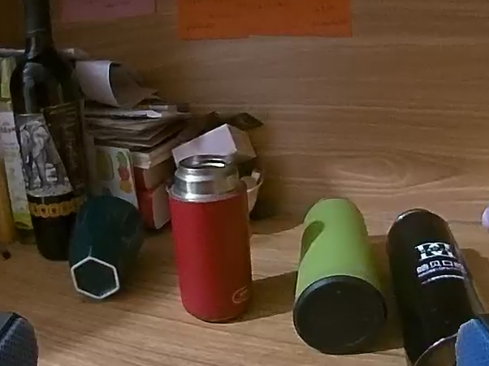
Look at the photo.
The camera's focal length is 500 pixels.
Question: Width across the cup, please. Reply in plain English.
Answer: I'd estimate 0.060 metres.

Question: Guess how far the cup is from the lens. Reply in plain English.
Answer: The depth is 0.377 metres.

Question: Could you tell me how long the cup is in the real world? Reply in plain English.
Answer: 0.135 metres, roughly.

